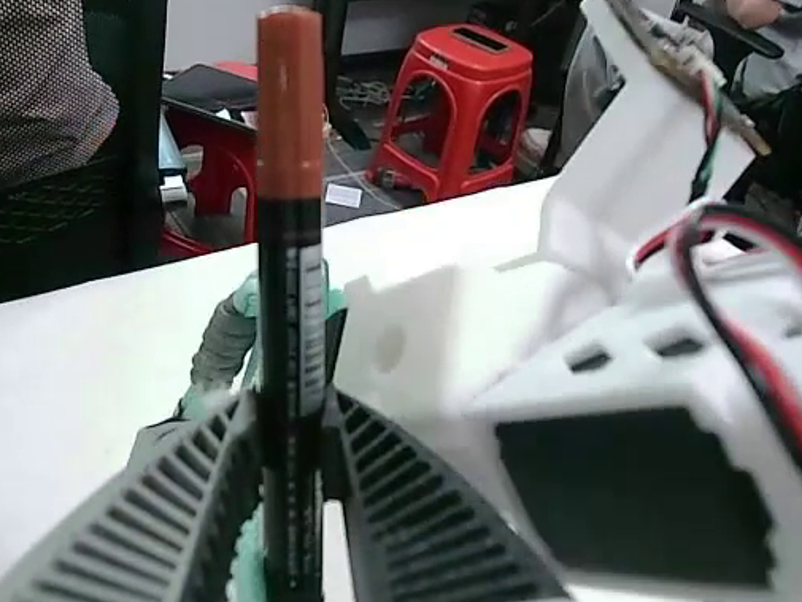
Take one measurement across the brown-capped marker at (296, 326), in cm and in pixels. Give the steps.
Real size: about 1.2 cm
Endpoints: (258, 326), (326, 326)
Size in the image = 326 - 258 = 68 px
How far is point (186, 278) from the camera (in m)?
0.52
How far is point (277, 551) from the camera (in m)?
0.13
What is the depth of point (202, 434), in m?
0.11
